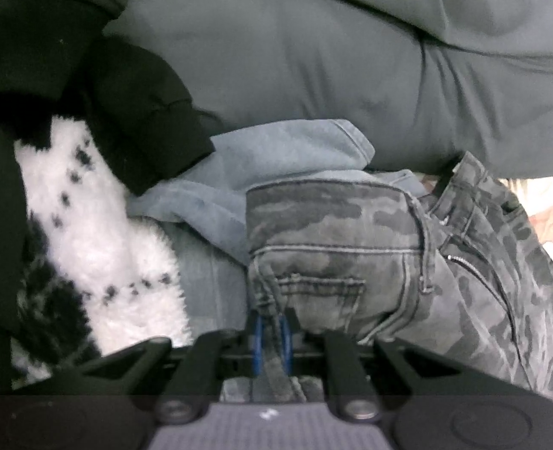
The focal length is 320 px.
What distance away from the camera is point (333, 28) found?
0.23 metres

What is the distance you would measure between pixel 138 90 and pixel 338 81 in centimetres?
16.7

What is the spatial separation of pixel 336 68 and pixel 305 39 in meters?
0.04

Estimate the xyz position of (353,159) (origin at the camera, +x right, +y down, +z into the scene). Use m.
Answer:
(0.067, -0.057, 0.267)

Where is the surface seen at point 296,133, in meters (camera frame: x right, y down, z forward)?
(0.017, -0.076, 0.256)

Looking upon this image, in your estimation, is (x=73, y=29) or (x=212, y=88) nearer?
(x=73, y=29)

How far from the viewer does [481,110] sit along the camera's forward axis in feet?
0.94

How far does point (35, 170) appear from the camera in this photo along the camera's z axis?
10.7 cm

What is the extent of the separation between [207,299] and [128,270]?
0.06 meters

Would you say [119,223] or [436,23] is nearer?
[119,223]

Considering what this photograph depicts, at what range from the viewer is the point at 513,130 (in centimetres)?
29.5

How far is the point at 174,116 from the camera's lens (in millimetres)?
200

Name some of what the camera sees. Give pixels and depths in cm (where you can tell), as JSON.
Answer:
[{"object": "fluffy white sweater", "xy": [92, 231], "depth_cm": 13.2}, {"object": "black garment", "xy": [15, 47]}, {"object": "back pocket", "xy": [314, 295]}, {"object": "camo jeans", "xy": [357, 239]}, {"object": "grey pillow", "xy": [357, 47], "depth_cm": 24.5}]

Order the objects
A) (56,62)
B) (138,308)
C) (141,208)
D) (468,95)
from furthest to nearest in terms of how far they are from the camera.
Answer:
1. (468,95)
2. (141,208)
3. (138,308)
4. (56,62)

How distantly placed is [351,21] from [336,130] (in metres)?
0.10

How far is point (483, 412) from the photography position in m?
0.05

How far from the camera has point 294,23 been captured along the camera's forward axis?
22.5 centimetres

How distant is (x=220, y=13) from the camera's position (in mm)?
209
